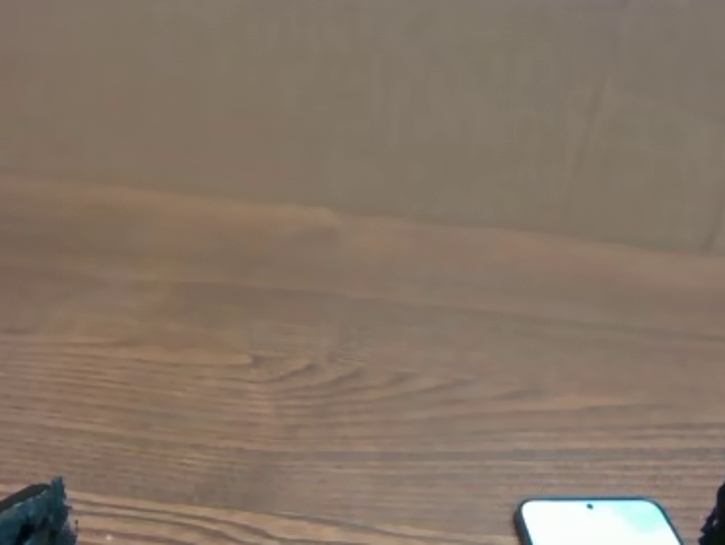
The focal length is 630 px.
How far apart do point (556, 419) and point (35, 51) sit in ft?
1.81

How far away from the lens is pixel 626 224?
617mm

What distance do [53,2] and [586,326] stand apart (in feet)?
1.75

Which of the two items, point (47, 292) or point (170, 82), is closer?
point (47, 292)

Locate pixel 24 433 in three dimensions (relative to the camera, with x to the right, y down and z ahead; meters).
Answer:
(-0.177, 0.084, 0.329)

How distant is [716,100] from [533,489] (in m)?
0.42

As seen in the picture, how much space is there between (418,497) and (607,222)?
0.41 meters

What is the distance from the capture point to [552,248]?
0.59 meters

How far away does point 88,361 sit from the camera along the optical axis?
0.39 m

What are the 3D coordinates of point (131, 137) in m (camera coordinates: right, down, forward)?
(-0.223, -0.130, 0.617)

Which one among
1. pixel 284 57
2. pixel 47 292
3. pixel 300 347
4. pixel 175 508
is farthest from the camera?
pixel 284 57

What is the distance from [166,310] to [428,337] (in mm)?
185

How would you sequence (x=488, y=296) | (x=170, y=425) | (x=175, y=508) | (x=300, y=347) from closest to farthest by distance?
(x=175, y=508)
(x=170, y=425)
(x=300, y=347)
(x=488, y=296)

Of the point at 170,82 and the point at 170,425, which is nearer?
the point at 170,425

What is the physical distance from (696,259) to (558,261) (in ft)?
0.48

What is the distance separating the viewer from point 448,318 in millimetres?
466

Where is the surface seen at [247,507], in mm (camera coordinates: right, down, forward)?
(-55, 112, 298)

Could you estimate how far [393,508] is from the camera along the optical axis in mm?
304

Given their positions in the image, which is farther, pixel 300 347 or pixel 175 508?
pixel 300 347

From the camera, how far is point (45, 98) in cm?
60.9

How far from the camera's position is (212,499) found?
0.30 m

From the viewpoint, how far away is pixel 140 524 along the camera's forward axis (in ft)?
0.93

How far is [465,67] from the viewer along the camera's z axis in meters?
0.57
